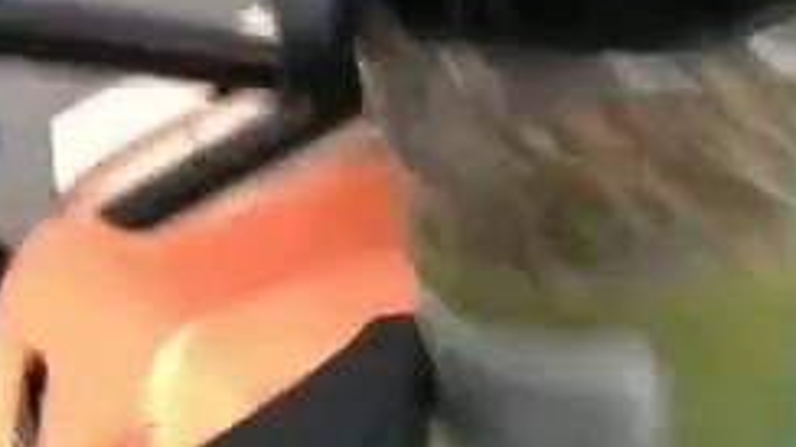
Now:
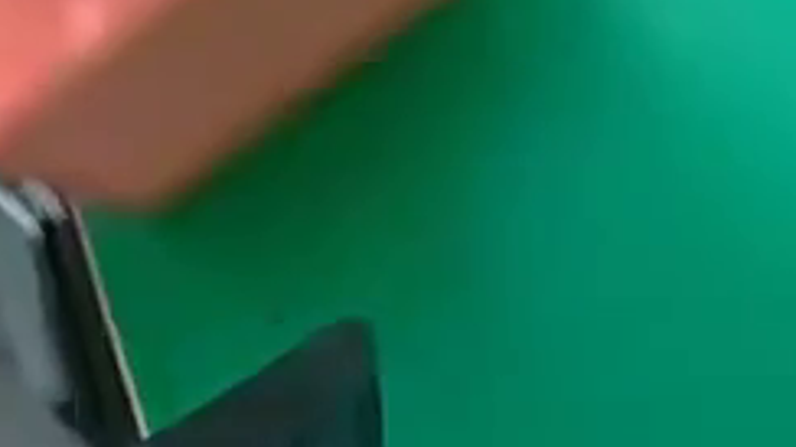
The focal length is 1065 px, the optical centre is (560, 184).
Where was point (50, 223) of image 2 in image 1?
out of view
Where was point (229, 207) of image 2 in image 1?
out of view
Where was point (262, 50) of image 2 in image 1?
out of view
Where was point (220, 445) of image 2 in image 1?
on the gripper
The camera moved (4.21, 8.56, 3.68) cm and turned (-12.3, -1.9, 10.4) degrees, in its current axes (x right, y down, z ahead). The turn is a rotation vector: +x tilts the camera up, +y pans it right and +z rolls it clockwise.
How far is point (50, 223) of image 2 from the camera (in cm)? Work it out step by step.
In image 1: out of view, so can't triangulate
Depth by eye ≈ 41.3 cm
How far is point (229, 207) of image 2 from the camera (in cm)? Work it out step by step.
In image 1: out of view, so can't triangulate
Depth by eye ≈ 37.3 cm
